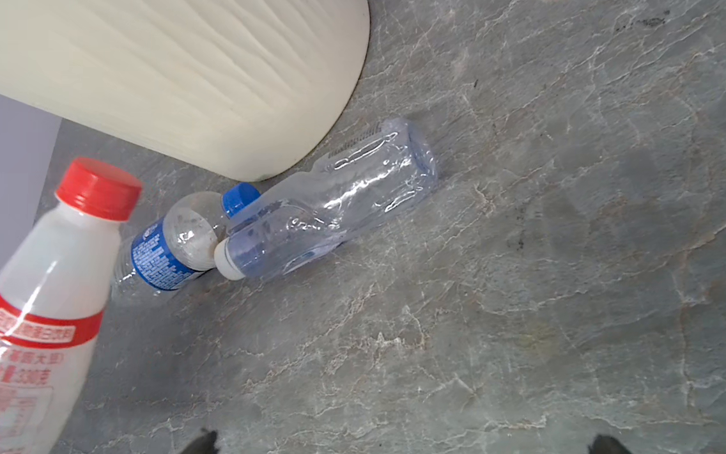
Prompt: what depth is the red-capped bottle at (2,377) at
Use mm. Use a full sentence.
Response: The red-capped bottle at (2,377) lies at roughly 207 mm from the camera.

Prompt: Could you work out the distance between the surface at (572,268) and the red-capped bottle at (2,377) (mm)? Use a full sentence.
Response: A straight line from the surface at (572,268) to the red-capped bottle at (2,377) would be 276 mm long.

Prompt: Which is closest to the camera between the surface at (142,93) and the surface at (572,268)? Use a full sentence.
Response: In the comparison between the surface at (142,93) and the surface at (572,268), the closer to the camera is the surface at (572,268).

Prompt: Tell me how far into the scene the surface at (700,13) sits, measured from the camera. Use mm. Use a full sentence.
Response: The surface at (700,13) sits 218 mm from the camera.

